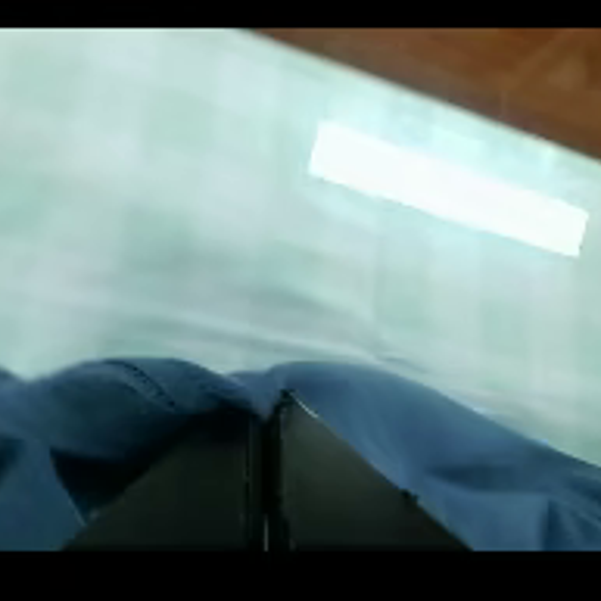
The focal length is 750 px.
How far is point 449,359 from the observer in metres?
0.458

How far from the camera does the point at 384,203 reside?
0.475m

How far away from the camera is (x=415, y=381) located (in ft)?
1.450

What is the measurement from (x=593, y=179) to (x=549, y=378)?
174mm

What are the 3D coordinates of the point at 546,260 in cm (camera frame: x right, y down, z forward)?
(16.9, -2.8, 52.1)

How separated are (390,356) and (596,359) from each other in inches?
6.43

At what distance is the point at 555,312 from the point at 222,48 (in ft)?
0.913

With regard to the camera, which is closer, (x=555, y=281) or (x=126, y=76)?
(x=126, y=76)

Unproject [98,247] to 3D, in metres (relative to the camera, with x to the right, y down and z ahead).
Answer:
(-0.105, -0.027, 0.384)

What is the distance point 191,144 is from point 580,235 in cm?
29.1

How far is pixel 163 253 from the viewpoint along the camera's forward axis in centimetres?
39.9

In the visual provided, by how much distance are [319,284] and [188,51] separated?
162mm

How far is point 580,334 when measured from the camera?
1.681 ft

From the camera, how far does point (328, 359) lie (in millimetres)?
422

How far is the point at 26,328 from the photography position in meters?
0.354

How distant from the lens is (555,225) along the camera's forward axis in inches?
21.09

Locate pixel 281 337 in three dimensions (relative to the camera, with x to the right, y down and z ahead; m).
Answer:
(-0.010, 0.021, 0.413)

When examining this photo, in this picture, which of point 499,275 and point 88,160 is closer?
point 88,160

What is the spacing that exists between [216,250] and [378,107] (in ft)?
0.542

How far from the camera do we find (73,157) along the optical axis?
1.292 feet

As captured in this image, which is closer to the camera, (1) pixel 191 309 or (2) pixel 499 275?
(1) pixel 191 309
